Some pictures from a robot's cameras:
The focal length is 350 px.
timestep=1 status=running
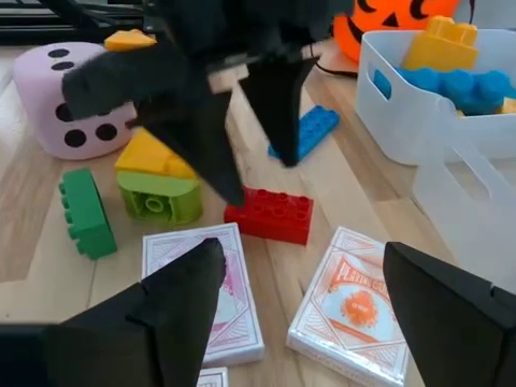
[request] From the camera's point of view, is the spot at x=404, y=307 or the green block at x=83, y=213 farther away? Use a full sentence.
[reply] As for the green block at x=83, y=213 and the spot at x=404, y=307, the farther away is the green block at x=83, y=213.
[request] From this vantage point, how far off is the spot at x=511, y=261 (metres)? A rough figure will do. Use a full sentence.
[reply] Relative to the camera, the spot at x=511, y=261 sits at a depth of 0.21 meters.
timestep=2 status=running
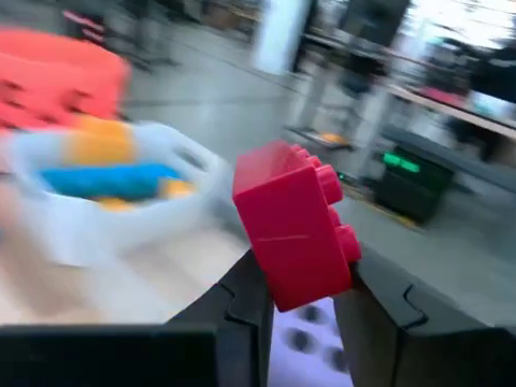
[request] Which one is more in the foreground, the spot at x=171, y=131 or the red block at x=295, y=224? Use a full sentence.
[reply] Between the spot at x=171, y=131 and the red block at x=295, y=224, the one more in the foreground is the red block at x=295, y=224.
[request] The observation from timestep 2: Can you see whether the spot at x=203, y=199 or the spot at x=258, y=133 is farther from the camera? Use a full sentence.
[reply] For the spot at x=203, y=199 versus the spot at x=258, y=133, the deeper object is the spot at x=258, y=133.
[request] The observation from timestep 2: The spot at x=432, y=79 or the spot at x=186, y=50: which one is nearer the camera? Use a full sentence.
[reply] In the comparison between the spot at x=432, y=79 and the spot at x=186, y=50, the closer to the camera is the spot at x=432, y=79.
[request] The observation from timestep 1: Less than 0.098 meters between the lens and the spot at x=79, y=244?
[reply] No
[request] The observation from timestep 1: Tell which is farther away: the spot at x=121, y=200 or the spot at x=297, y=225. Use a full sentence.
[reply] From the camera's viewpoint, the farther of the spot at x=121, y=200 and the spot at x=297, y=225 is the spot at x=121, y=200.
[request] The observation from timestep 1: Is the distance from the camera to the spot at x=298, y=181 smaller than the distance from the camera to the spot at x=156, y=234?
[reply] No
